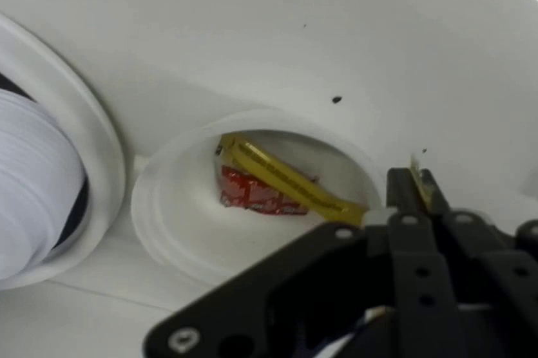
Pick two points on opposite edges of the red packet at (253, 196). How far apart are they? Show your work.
True size ≈ 5.8 cm
Edge pixels: (218, 182), (294, 214)
Size in pixels = √((294 - 218)² + (214 - 182)²) = 82 px
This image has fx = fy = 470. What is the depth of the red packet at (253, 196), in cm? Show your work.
Depth = focal length · true size / size in pixels = 470 · 5.8 / 82 = 33.2 cm
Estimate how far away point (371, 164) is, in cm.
26.3
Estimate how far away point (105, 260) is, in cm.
37.4
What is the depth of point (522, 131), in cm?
32.5
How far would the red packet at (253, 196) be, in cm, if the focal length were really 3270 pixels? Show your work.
Depth = focal length · true size / size in pixels = 3270 · 5.8 / 82 = 231.3 cm
